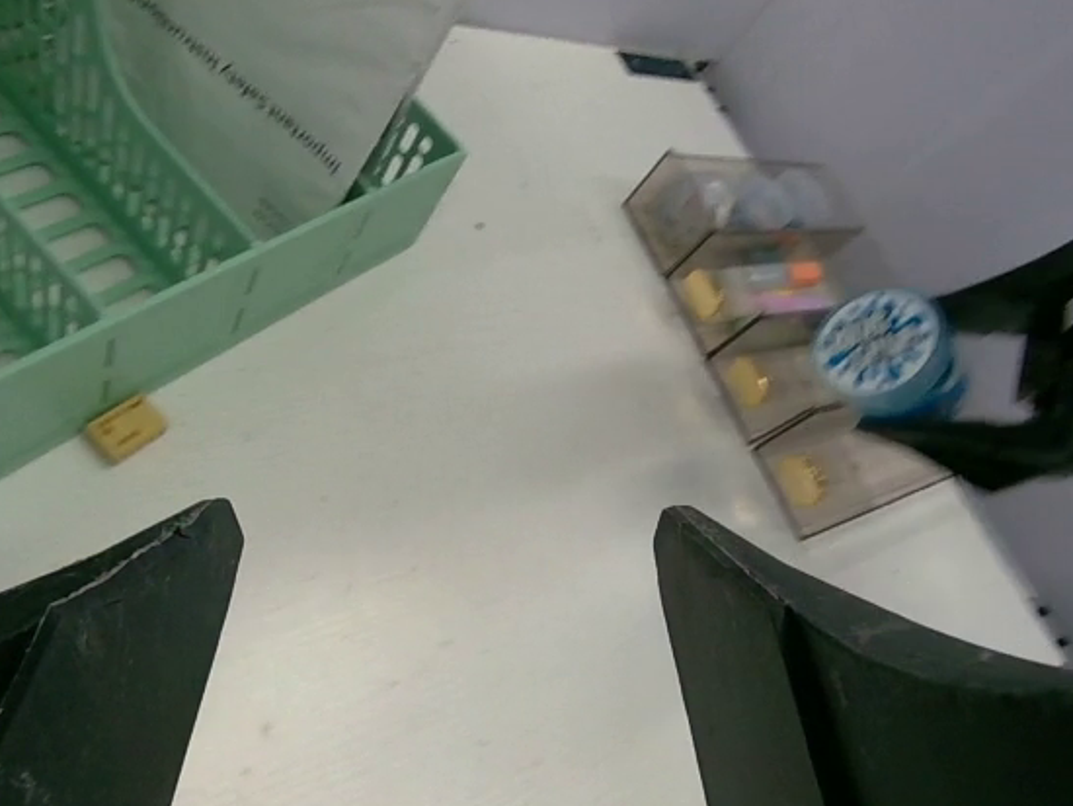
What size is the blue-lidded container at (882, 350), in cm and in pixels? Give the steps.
True size ≈ 7.0 cm
Edge pixels: (889, 289), (889, 416)
Apparent size = 416 - 289 = 127 px
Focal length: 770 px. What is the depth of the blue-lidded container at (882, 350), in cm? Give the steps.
Depth = focal length · true size / apparent size = 770 · 7.0 / 127 = 42.4 cm
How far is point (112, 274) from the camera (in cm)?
41.5
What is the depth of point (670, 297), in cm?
61.7
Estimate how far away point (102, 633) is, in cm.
9.7
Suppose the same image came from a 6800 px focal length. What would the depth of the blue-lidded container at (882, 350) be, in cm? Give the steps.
Depth = focal length · true size / apparent size = 6800 · 7.0 / 127 = 374.8 cm
